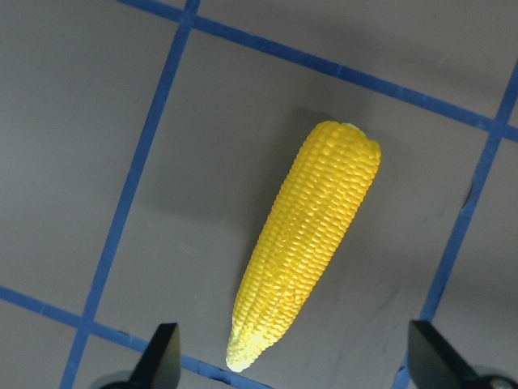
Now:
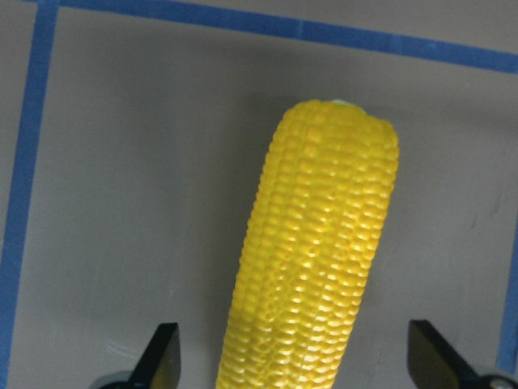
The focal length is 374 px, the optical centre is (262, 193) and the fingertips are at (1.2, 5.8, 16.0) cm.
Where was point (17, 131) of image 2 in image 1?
[151, 102]
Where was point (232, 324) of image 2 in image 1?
[261, 241]
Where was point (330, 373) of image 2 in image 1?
[311, 280]
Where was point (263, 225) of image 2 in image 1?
[290, 188]
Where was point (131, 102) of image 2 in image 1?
[223, 97]
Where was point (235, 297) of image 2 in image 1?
[266, 226]
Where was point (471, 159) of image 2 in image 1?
[432, 177]
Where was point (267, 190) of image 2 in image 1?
[296, 168]
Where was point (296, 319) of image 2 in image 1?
[298, 242]
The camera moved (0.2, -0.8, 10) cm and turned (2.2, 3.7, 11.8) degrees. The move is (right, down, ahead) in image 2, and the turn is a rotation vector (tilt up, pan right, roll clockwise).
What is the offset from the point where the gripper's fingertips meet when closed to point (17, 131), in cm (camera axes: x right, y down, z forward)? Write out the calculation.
Match in image 1: (151, 102)
Lens distortion: small
Corrected for the turn = (151, 102) rotated by (-2.2, -3.7, -11.8) degrees = (110, 142)
Shift in x = 110 - 17 = 93 px
Pixels from centre = 110 - 262 = -152 px
Depth = (focal length × move right - pixels from centre × move ahead) / shift = (374 × 0.2 - (-152) × 10) / 93 = (74.8 - (-1520)) / 93 = 1594.8 / 93 = 17.1 cm
Right of the camera = (x - centre x) × depth / focal length = (17 - 262) × 17.1 / 374 = -11.2 cm
Down from the camera = (y - centre y) × depth / focal length = (131 - 193) × 17.1 / 374 = -2.8 cm
Offset = (right, down, depth) - fingertips = (-11.2, -2.8, 17.1) - (1.2, 5.8, 16.0) = (-12.4, -8.6, 1.1) cm
If I closed now, would that point be between the fingertips? no
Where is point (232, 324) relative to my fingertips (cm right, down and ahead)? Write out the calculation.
Match in image 1: (261, 241)
Lens distortion: small
Corrected for the turn = (261, 241) rotated by (-2.2, -3.7, -11.8) degrees = (248, 257)
Shift in y = 257 - 324 = -67 px
Pixels from centre = 257 - 193 = 64 px
Depth = (focal length × move down - pixels from centre × move ahead) / shift = (374 × (-0.8) - 64 × 10) / (-67) = (-299.2 - 640) / (-67) = -939.2 / (-67) = 14.0 cm
Right of the camera = (x - centre x) × depth / focal length = (232 - 262) × 14.0 / 374 = -1.1 cm
Down from the camera = (y - centre y) × depth / focal length = (324 - 193) × 14.0 / 374 = 4.9 cm
Offset = (right, down, depth) - fingertips = (-1.1, 4.9, 14.0) - (1.2, 5.8, 16.0) = (-2.3, -0.9, -2.0) cm
If I closed now, would that point be between the fingertips? maybe
